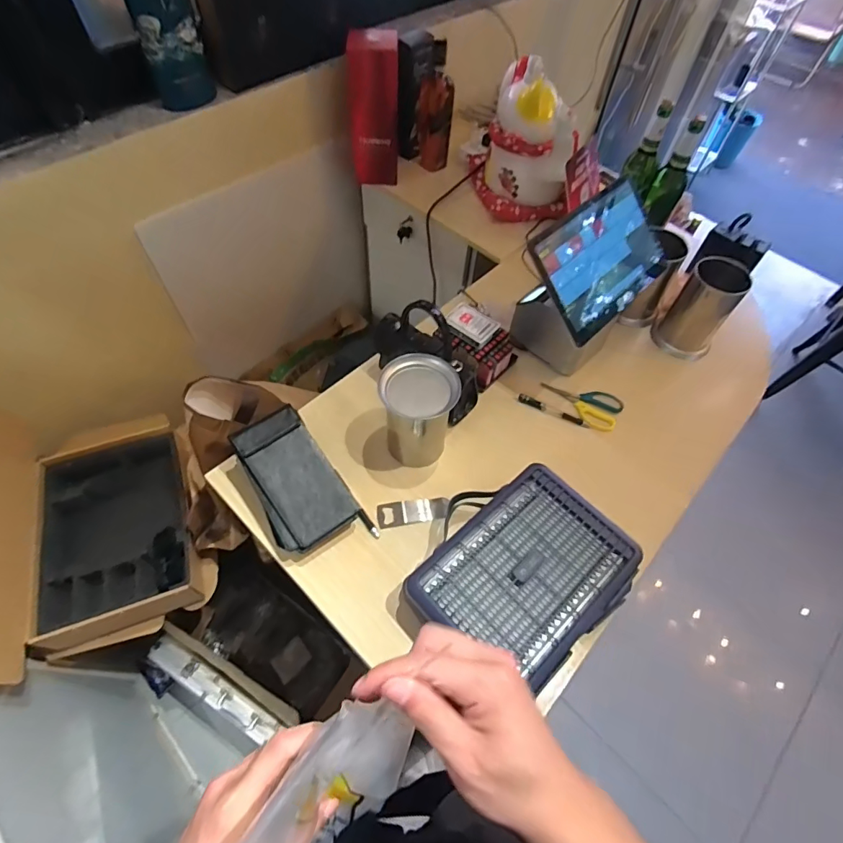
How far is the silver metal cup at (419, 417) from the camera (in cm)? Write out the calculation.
Edge pixels: (419, 353), (419, 467)
True size ≈ 18.0 cm
Size in pixels = 467 − 353 = 114 px
Focal length ≈ 470 px
Depth = focal length × true size / size in pixels = 470 × 18.0 / 114 = 74.2 cm
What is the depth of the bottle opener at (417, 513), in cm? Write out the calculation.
Edge pixels: (375, 517), (448, 506)
True size ≈ 11.4 cm
Size in pixels = √((448 − 375)² + (517 − 506)²) = 74 px
Depth = focal length × true size / size in pixels = 470 × 11.4 / 74 = 72.4 cm
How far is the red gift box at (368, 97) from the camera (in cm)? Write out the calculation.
Edge pixels: (372, 27), (371, 185)
True size ≈ 36.5 cm
Size in pixels = √((372 − 371)² + (185 − 27)²) = 158 px
Depth = focal length × true size / size in pixels = 470 × 36.5 / 158 = 108.6 cm
